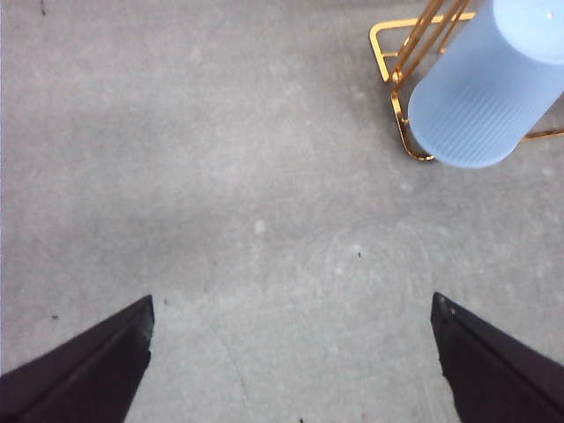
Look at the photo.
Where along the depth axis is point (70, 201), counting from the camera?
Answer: 0.297m
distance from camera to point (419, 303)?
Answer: 0.307m
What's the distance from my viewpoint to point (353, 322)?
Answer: 0.298m
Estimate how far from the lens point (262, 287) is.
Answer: 0.297m
